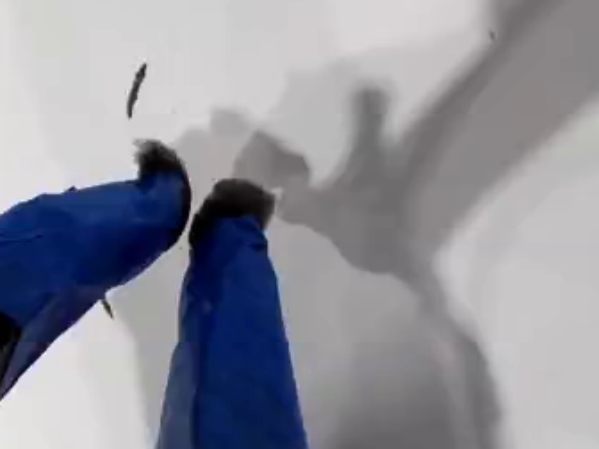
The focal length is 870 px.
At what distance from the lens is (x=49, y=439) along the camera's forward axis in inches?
8.78

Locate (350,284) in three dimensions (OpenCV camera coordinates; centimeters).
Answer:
(1.1, 1.3, 18.6)

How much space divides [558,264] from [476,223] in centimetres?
1.7

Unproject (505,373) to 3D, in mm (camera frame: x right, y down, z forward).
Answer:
(40, 29, 176)

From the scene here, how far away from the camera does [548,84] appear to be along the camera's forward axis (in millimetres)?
166

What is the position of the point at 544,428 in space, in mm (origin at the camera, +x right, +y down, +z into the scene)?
(47, 40, 175)

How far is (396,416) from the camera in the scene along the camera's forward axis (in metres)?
0.186

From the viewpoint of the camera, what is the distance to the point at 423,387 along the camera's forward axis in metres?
0.183

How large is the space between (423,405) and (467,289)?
26mm

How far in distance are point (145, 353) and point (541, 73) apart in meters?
0.107

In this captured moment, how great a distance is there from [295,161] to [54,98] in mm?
64

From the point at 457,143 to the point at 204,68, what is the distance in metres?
0.057

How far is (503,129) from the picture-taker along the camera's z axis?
6.70 inches

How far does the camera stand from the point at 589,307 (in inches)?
6.63

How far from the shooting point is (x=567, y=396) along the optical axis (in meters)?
0.172

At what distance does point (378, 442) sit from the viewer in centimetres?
18.8

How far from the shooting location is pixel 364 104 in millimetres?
180

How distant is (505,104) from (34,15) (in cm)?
11.1
